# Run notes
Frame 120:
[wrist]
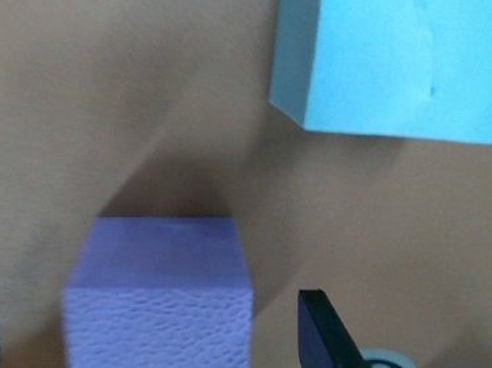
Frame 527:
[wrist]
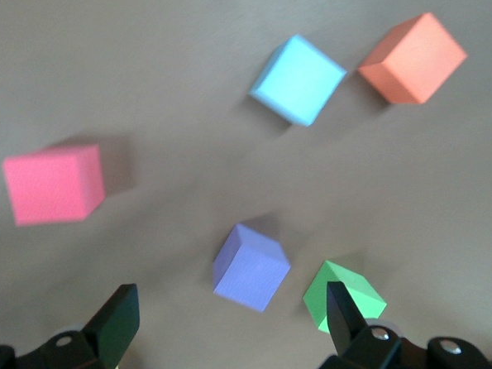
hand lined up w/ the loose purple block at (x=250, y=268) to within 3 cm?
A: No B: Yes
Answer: A
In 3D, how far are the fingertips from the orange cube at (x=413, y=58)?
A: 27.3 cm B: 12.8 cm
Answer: A
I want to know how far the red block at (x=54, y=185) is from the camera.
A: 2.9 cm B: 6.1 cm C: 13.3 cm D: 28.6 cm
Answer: D
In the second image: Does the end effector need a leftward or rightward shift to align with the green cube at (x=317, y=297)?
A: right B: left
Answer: A
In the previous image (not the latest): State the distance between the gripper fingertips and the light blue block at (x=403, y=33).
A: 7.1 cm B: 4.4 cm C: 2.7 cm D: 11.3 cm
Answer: D
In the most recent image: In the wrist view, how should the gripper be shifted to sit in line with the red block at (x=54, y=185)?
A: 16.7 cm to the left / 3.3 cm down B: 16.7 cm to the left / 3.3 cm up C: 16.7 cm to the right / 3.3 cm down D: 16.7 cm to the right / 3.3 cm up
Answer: B
